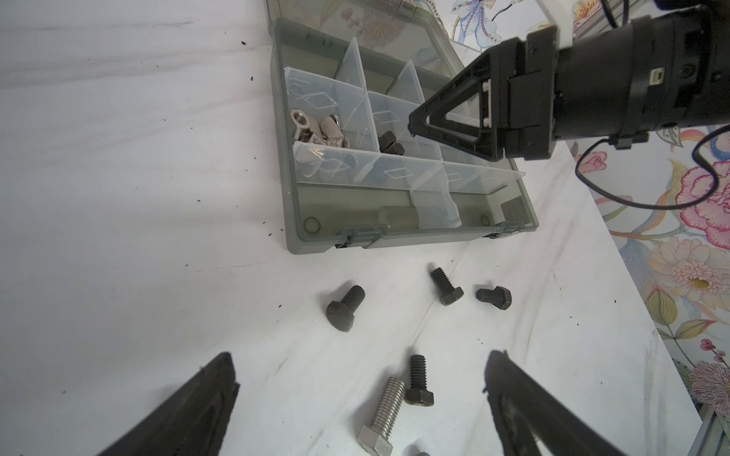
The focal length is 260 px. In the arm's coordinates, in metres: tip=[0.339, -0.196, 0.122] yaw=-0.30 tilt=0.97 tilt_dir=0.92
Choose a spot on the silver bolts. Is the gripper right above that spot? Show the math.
Silver bolts: pixel (385, 410)
Spot straight below the gripper: (289, 357)
Offset right in the picture ≈ 0.071 m
Offset up in the picture ≈ -0.034 m
Picture right, in the arm's axes = (cos(yaw), sin(yaw)) = (cos(-0.30), sin(-0.30)) = (0.955, -0.296)
Picture up, in the arm's axes = (-sin(yaw), cos(yaw)) = (0.296, 0.955)
Move = offset right × picture right + offset up × picture up = 0.071 × (0.955, -0.296) + (-0.034) × (0.296, 0.955) = (0.058, -0.053) m
Goal = tip + move = (0.339, -0.196) + (0.058, -0.053) = (0.397, -0.249) m
Distance to move = √(0.058² + (-0.053)²) = 0.079 m
Lined up (within 0.02 m)? 0.079 ≥ 0.02, so no
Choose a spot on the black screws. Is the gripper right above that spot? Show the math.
Black screws: pixel (419, 381)
Spot straight below the gripper: (289, 357)
Offset right in the picture ≈ 0.105 m
Offset up in the picture ≈ -0.019 m
Picture right, in the arm's axes = (cos(yaw), sin(yaw)) = (cos(-0.30), sin(-0.30)) = (0.955, -0.296)
Picture up, in the arm's axes = (-sin(yaw), cos(yaw)) = (0.296, 0.955)
Move = offset right × picture right + offset up × picture up = 0.105 × (0.955, -0.296) + (-0.019) × (0.296, 0.955) = (0.095, -0.049) m
Goal = tip + move = (0.339, -0.196) + (0.095, -0.049) = (0.434, -0.245) m
Distance to move = √(0.095² + (-0.049)²) = 0.107 m
Lined up (within 0.02 m)? 0.107 ≥ 0.02, so no
